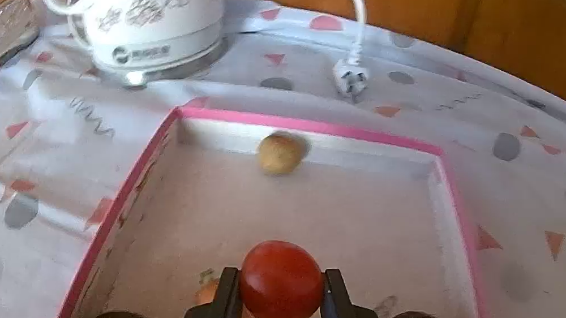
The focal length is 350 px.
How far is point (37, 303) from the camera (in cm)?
15.0
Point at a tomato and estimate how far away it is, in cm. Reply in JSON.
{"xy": [281, 283], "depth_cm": 10.4}
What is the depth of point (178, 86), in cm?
28.1
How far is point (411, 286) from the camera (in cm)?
17.7
